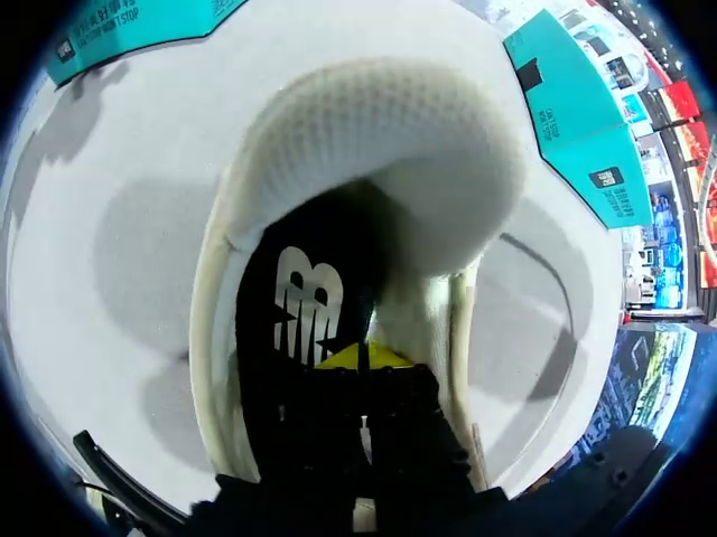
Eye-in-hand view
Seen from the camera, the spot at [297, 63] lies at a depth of 13.6 cm.
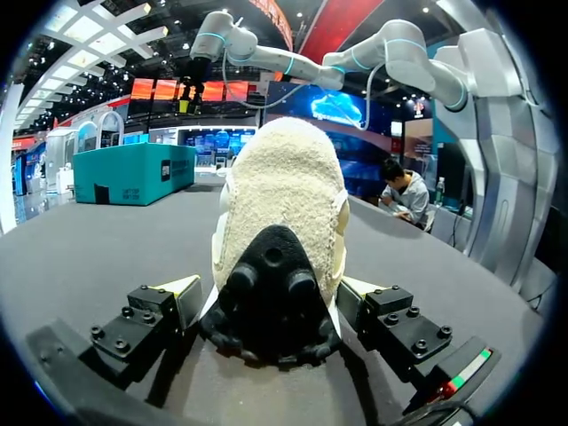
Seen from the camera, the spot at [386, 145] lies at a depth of 249.4 cm.
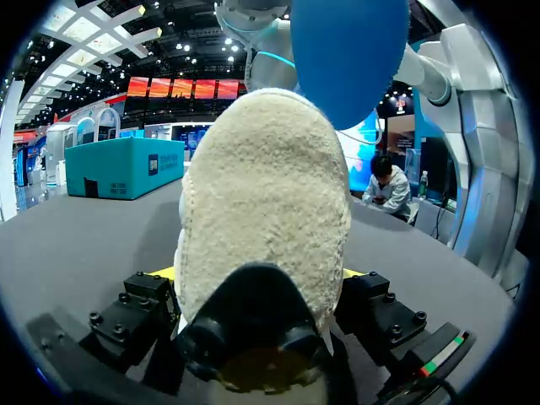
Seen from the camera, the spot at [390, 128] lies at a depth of 338.1 cm.
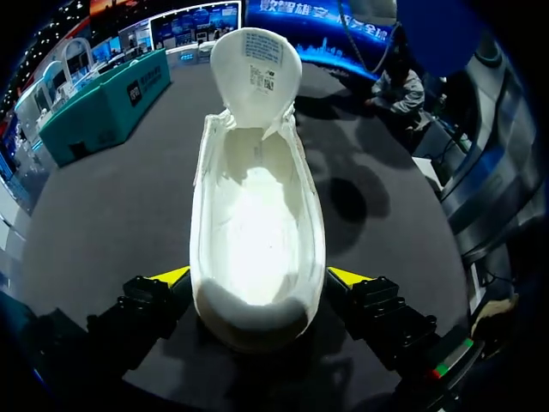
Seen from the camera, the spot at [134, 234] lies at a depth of 17.4 cm.
